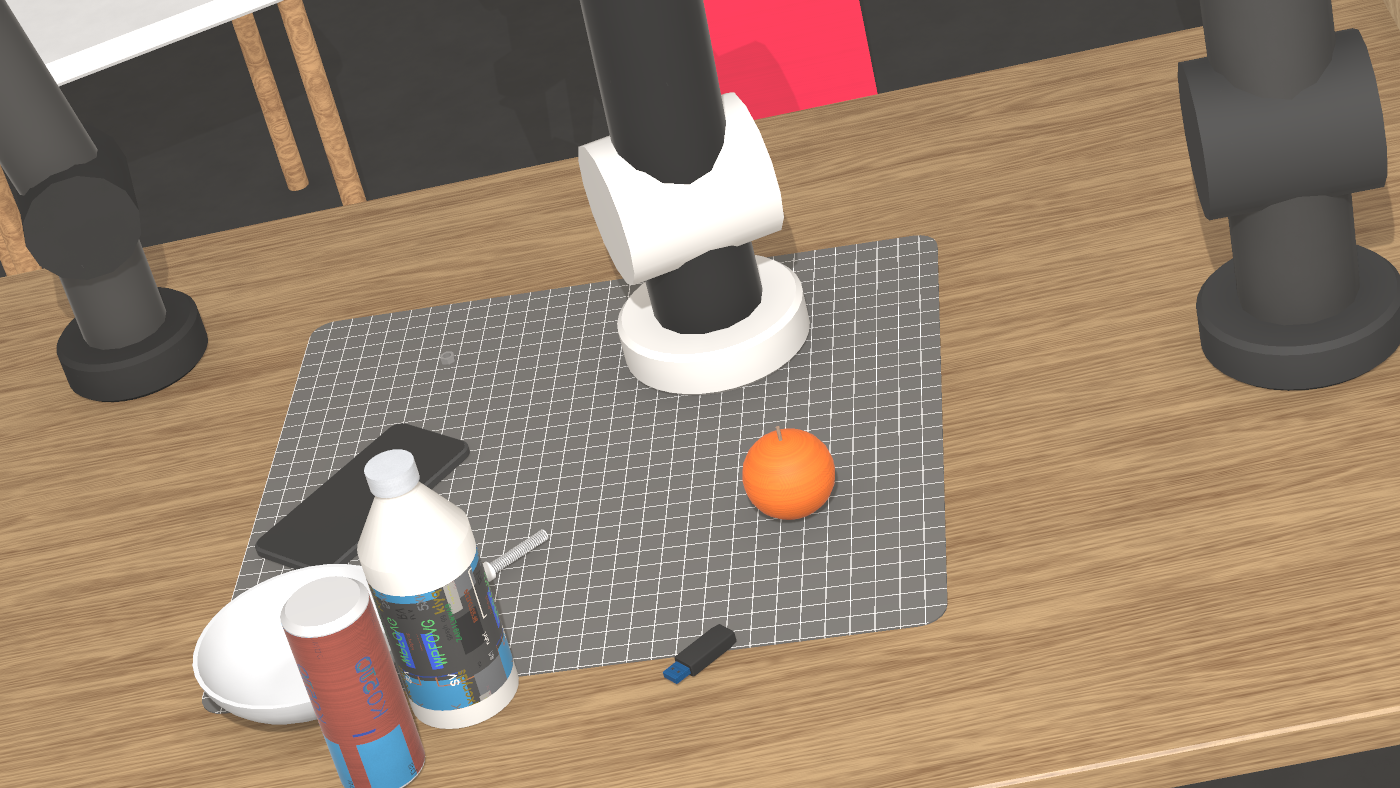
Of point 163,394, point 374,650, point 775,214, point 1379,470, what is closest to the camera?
point 374,650

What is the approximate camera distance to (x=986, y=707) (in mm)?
1638

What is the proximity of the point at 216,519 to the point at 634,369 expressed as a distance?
0.309 metres

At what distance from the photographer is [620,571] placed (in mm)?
1815

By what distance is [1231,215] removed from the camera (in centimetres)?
178.2

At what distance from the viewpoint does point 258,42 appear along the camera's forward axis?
141.83 inches

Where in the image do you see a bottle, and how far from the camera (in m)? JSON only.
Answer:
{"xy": [433, 599], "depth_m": 1.665}

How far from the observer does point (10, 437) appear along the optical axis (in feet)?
6.914

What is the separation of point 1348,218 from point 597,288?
22.76 inches

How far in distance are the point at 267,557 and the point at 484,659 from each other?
0.861ft

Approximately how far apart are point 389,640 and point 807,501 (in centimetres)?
28.3

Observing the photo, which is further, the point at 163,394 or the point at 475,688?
the point at 163,394

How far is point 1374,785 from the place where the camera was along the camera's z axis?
7.967ft

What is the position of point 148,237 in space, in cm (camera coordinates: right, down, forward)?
(-72.3, -20.5, 369.8)

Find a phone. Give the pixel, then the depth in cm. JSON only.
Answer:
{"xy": [350, 500], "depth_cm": 193.0}

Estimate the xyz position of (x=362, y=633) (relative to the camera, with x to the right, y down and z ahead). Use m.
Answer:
(-0.194, 0.138, 1.622)

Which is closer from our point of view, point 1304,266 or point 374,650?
point 374,650

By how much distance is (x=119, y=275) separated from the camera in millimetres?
2083

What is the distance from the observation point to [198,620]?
1869 millimetres
